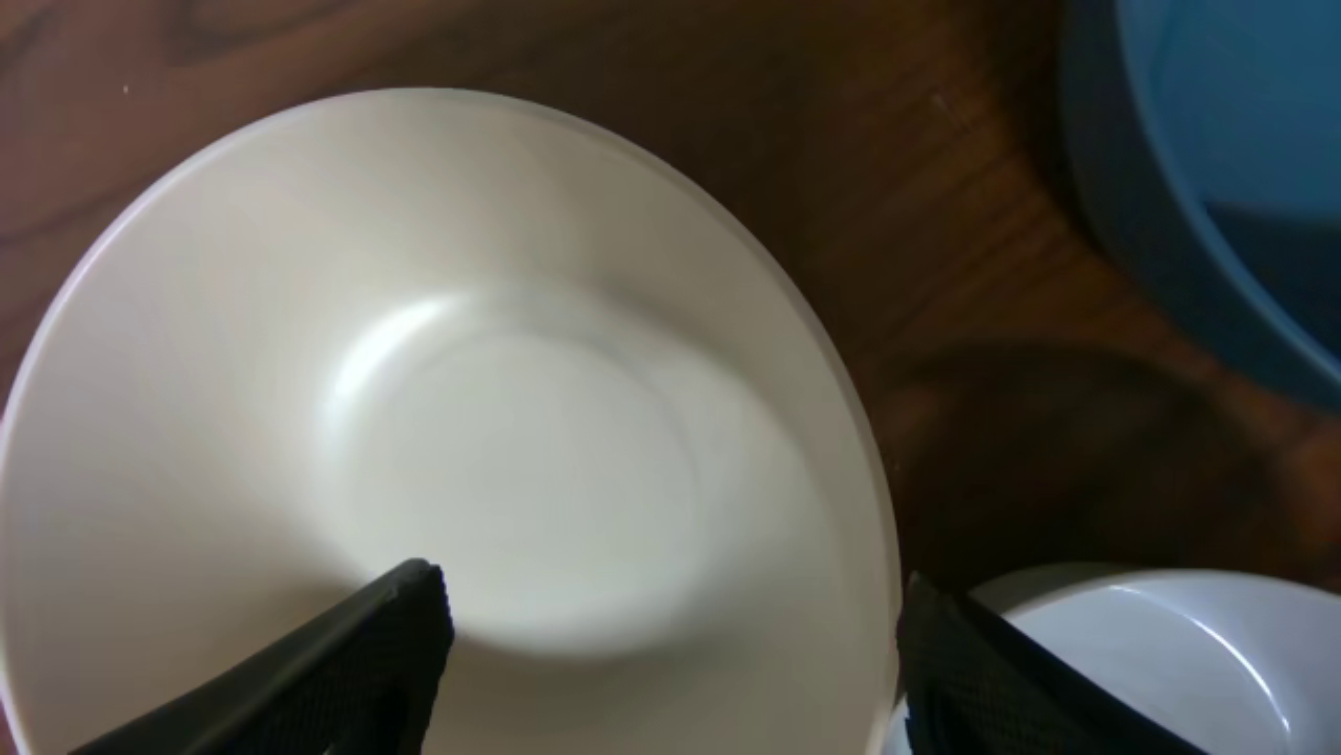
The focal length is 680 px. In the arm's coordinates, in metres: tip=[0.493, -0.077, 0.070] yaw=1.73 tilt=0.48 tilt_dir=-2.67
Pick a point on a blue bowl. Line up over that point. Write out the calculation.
Blue bowl: pixel (1199, 76)
Going straight down, the gripper lands at: (712, 523)
Offset right in the image: about 0.111 m
Offset up in the image: about 0.106 m
Image right, in the arm's axes = (cos(yaw), sin(yaw)) = (cos(1.73), sin(1.73)) = (-0.159, 0.987)
Image up, in the arm's axes = (-sin(yaw), cos(yaw)) = (-0.987, -0.159)
Move = offset right * image right + offset up * image up = 0.111 * (-0.159, 0.987) + 0.106 * (-0.987, -0.159) = (-0.122, 0.093) m
New position = tip + move = (0.493, -0.077) + (-0.122, 0.093) = (0.371, 0.016) m
Length of the move = sqrt((-0.122)^2 + 0.093^2) = 0.153 m
Lined up before the move (within 0.02 m)? 0.153 >= 0.02, so no
